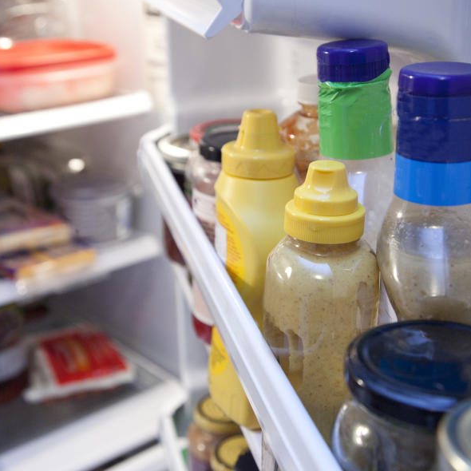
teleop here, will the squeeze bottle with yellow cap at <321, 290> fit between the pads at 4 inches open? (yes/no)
Yes
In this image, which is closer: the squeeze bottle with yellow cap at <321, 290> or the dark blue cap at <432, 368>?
The dark blue cap
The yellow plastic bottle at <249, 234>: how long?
About 7.0 inches
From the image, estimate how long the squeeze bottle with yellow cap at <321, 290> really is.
About 5.7 inches
